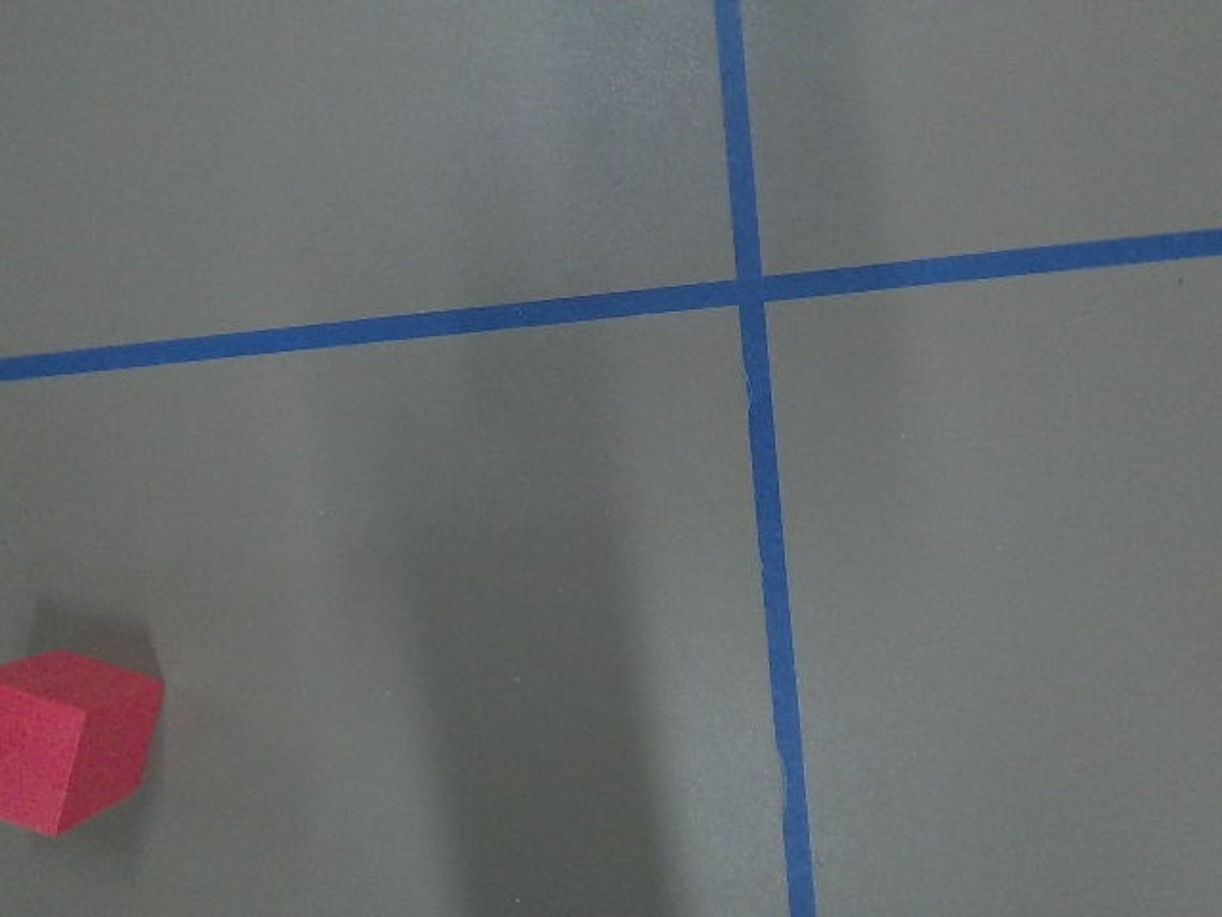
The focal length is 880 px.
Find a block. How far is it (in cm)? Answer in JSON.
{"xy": [79, 715], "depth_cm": 32.5}
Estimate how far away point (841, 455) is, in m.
0.348
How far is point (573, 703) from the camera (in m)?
0.358
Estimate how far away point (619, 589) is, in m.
0.357
